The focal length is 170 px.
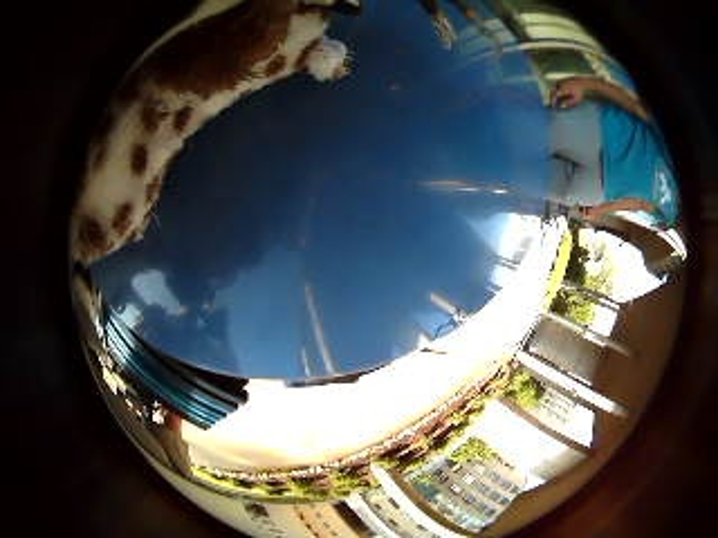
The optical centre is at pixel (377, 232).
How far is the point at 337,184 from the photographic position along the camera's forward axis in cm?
9.1

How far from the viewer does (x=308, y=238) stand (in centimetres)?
9.2

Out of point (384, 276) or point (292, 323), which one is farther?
point (384, 276)

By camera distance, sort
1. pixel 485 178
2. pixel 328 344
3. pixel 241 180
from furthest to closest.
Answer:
pixel 485 178 → pixel 328 344 → pixel 241 180

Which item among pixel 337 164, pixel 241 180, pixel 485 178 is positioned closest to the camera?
pixel 241 180

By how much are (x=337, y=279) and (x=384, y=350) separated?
0.315ft

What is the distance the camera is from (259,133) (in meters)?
0.064

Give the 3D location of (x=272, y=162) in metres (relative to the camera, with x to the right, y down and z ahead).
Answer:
(-0.052, -0.045, 0.072)

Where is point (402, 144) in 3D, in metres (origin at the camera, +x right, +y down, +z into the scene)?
(0.019, -0.073, 0.103)

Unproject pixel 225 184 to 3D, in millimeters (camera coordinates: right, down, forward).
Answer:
(-74, -33, 63)

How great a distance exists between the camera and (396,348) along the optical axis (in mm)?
157

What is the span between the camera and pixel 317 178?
8.6cm

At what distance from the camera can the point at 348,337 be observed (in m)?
0.125

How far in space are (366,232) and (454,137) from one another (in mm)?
117

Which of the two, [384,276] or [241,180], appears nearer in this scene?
[241,180]

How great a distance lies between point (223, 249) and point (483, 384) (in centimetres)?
615.4

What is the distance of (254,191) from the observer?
0.072 metres

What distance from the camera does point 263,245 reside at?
0.081 m

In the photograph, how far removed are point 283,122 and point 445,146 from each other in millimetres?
120

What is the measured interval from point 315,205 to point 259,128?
52mm

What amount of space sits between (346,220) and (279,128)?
6.4cm

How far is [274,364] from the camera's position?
0.100 metres
